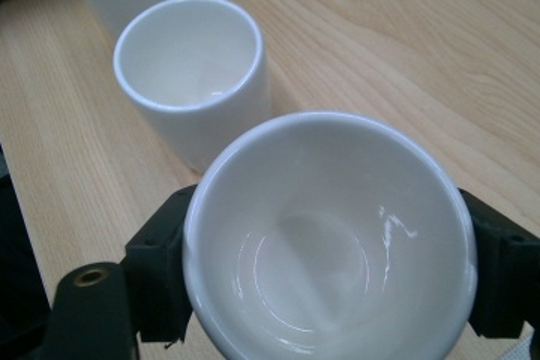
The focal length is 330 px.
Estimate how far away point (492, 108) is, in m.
0.199
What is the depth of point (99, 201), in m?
0.181
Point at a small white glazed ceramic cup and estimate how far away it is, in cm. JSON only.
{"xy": [191, 71], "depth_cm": 16.4}
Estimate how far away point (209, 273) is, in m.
0.078
